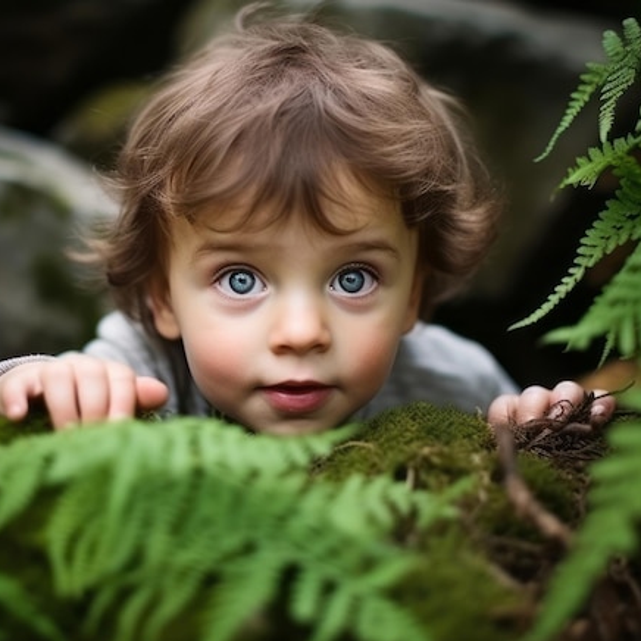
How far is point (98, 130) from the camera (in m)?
1.407
